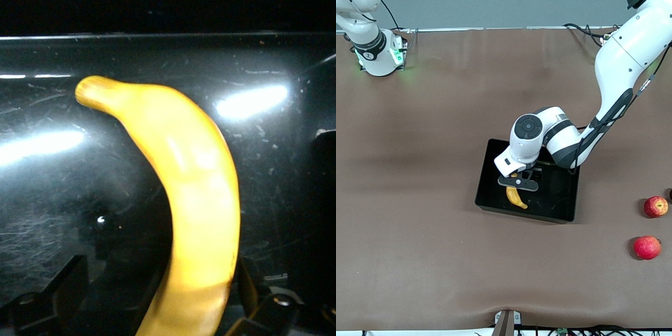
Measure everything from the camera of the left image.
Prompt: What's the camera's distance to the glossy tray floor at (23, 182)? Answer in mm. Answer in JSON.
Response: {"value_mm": 164}

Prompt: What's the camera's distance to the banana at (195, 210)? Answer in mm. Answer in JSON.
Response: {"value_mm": 123}

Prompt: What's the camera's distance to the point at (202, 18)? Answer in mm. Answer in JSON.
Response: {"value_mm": 144}

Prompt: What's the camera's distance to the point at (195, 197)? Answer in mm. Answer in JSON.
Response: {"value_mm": 122}

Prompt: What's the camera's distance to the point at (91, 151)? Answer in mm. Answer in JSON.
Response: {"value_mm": 162}

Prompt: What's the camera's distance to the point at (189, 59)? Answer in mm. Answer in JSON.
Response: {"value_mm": 157}

